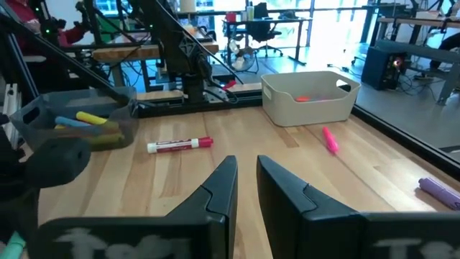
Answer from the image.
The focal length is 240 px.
Question: Please say whether the white bin at <315, 85> is narrow enough for gripper fingers that open to 100 millimetres.
Answer: No.

Question: Down or up in the picture: which way must the red-white marker at <163, 147> go to end up at the white bin at <315, 85>?
Answer: Up.

Question: To bring the red-white marker at <163, 147> to the pink marker at <331, 143>, is the motion to the right or to the left in the image?
Answer: Right.

Question: Horizontal direction for moving the white bin at <315, 85> to the red-white marker at <163, 147>? (left/right)
Answer: Left.

